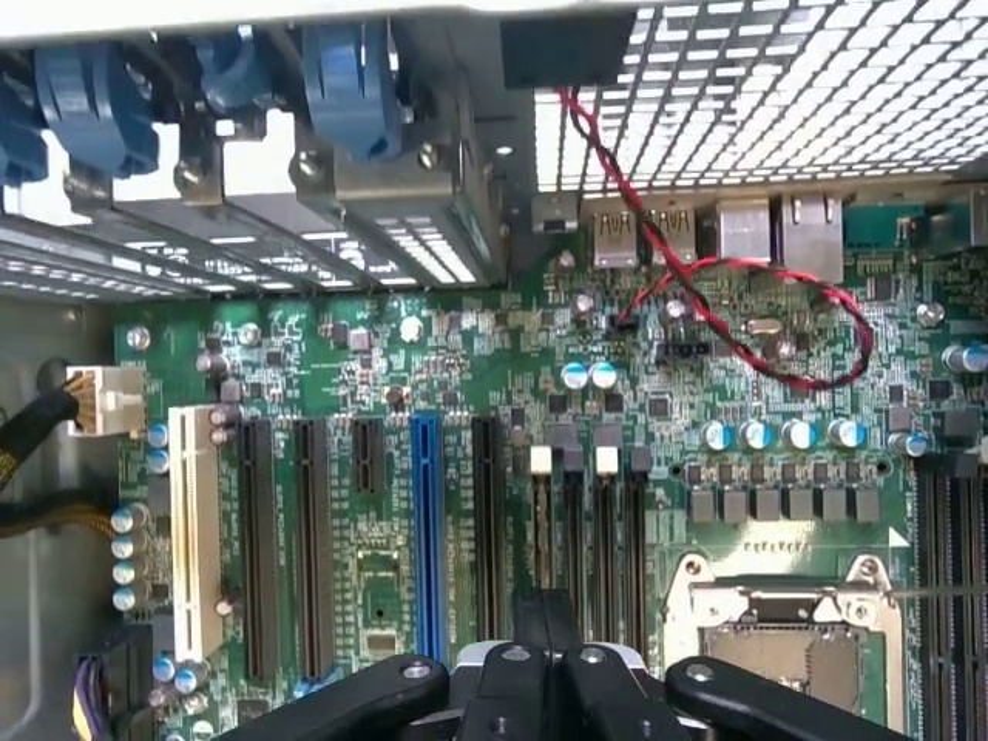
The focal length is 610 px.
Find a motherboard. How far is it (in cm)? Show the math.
Position in the image: (362, 470)
Edges: (120, 474), (968, 471)
Size in the image = sqrt((968 - 120)^2 + (474 - 471)^2) = 848 px
Actual size: about 28.0 cm
Distance = focal length * actual size / size in the image = 610 * 28.0 / 848 = 20.1 cm
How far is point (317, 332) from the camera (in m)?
0.214
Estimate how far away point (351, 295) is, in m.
0.213
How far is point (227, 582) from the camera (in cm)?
21.7
